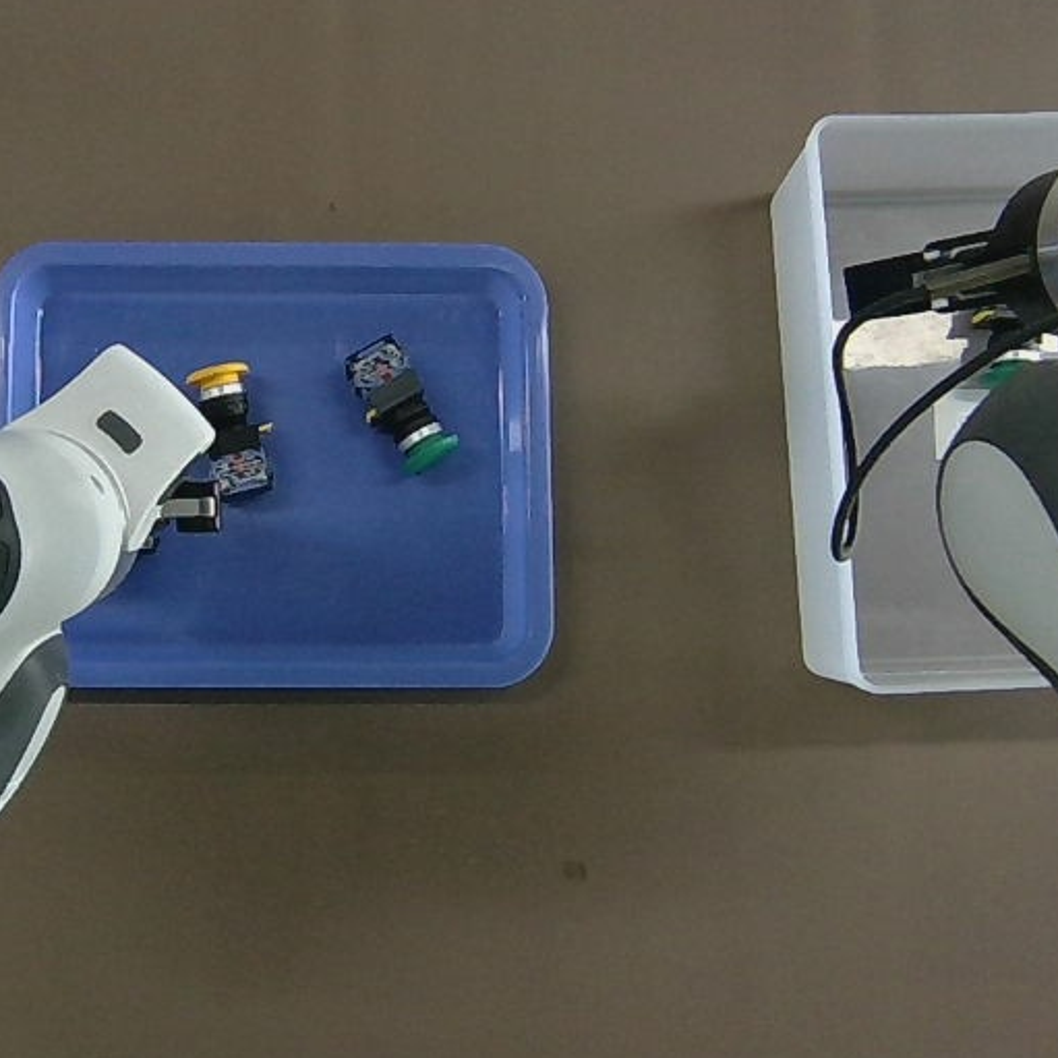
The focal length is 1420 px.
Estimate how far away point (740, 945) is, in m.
0.848
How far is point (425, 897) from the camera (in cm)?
84.9
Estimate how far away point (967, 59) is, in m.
0.925
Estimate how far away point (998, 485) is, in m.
0.434
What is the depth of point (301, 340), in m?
0.889
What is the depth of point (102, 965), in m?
0.842
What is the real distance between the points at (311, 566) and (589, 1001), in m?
0.307
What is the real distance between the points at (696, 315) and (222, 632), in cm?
35.7
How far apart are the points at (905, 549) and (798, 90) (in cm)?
56.1
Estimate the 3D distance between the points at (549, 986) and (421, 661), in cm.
20.8
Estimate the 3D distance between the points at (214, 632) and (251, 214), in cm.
26.5
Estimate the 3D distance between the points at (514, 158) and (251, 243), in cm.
18.0
